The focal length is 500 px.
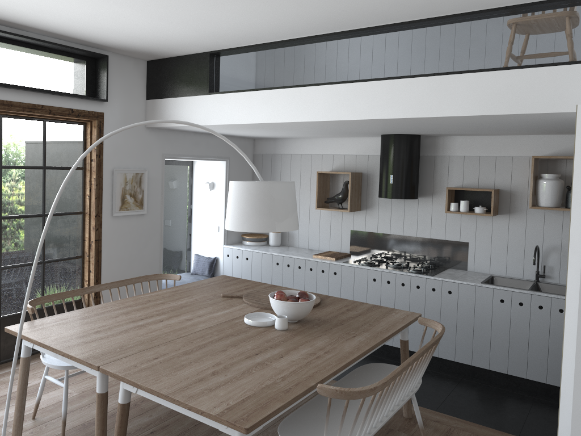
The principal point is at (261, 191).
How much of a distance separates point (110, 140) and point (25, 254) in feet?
4.32

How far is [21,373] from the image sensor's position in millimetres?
3050

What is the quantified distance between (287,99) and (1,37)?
2.42 metres

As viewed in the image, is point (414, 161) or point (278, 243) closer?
point (414, 161)

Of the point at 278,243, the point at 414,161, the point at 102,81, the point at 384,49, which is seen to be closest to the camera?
the point at 384,49

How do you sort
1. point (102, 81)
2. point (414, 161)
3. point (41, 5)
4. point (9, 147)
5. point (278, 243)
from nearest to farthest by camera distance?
point (41, 5), point (9, 147), point (102, 81), point (414, 161), point (278, 243)

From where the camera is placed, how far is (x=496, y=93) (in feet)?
10.7

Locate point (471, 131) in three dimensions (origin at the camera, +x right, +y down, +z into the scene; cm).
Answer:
(194, -55, 463)

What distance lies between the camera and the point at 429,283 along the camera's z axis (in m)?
4.88

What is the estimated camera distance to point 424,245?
5475 millimetres

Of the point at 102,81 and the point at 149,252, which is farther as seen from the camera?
the point at 149,252

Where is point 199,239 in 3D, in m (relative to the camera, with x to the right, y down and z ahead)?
(-0.83, 0.65, 6.69)

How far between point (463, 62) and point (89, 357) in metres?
3.00

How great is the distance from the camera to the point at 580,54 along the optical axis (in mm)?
3062

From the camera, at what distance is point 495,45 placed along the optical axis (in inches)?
132

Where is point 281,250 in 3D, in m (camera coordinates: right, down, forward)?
(0.25, 0.73, 6.21)

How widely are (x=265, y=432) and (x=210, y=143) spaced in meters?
3.60

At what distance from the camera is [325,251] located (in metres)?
6.18

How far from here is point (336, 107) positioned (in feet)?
13.0

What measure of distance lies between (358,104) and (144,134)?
245 centimetres

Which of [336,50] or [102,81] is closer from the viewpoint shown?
[336,50]

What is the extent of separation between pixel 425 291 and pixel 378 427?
2583 millimetres

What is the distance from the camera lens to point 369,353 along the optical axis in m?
3.04
